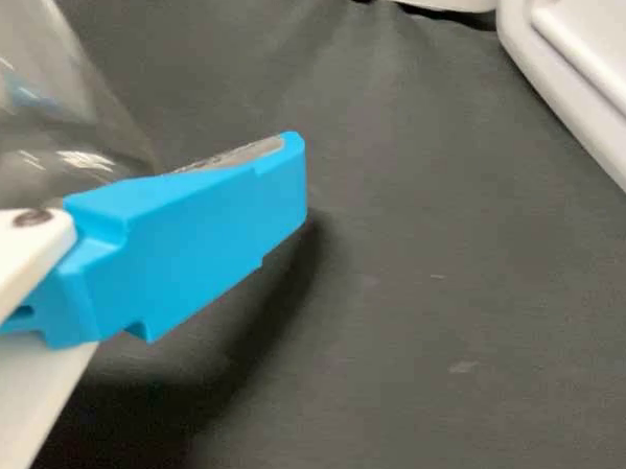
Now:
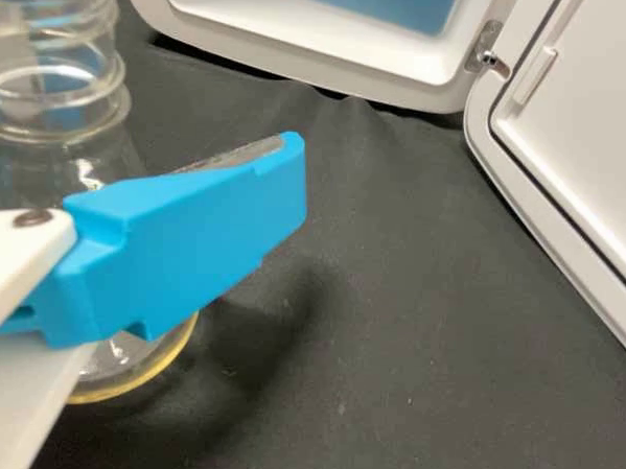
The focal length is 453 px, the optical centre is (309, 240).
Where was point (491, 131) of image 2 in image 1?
[529, 22]
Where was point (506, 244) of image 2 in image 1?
[544, 143]
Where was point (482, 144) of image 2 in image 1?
[518, 39]
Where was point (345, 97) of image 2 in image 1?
[372, 1]
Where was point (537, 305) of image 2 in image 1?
[575, 200]
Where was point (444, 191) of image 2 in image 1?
[478, 92]
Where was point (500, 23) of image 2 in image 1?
out of view
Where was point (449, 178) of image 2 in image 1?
[484, 79]
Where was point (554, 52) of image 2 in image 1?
out of view
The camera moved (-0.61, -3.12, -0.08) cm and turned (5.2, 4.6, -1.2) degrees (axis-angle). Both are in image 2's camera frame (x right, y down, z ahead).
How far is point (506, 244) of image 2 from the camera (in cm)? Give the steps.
Same point in image 1: (544, 143)
Lens distortion: small
Corrected for the turn = (544, 143) rotated by (-5.2, -4.6, 1.2) degrees = (498, 192)
Shift in y = 192 − 244 = -52 px
Pixels from centre = 192 − 240 = -48 px
Depth = (focal length × move down − pixels from centre × move ahead) ÷ shift = (453 × (-3.12) − (-48) × (-0.08)) ÷ (-52) = (-1413.36 − 3.84) ÷ (-52) = -1417.2 ÷ (-52) = 27.3 cm
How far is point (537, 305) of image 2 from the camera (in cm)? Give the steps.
Same point in image 1: (575, 200)
Lens distortion: small
Corrected for the turn = (575, 200) rotated by (-5.2, -4.6, 1.2) degrees = (528, 247)
Shift in y = 247 − 305 = -58 px
Pixels from centre = 247 − 240 = 7 px
Depth = (focal length × move down − pixels from centre × move ahead) ÷ shift = (453 × (-3.12) − 7 × (-0.08)) ÷ (-58) = (-1413.36 − (-0.56)) ÷ (-58) = -1412.8 ÷ (-58) = 24.4 cm
